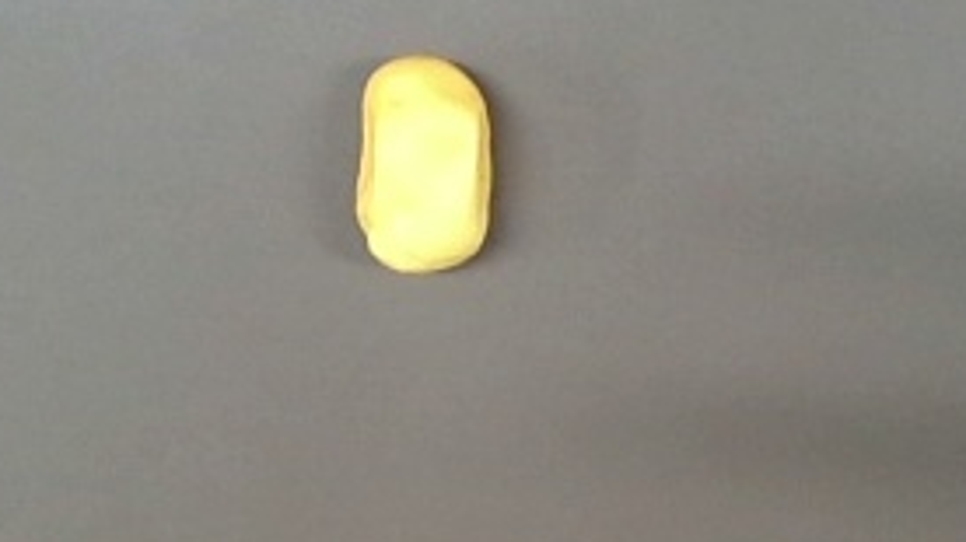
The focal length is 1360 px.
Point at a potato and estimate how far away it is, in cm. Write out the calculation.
Pixel: (428, 169)
Edge pixels: (425, 57), (425, 274)
Size in the image = 274 - 57 = 217 px
True size ~ 9.2 cm
Distance from the camera = focal length * true size / size in the image = 1360 * 9.2 / 217 = 57.7 cm
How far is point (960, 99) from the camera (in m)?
0.592
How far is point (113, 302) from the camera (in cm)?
63.4
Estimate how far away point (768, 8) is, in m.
0.588
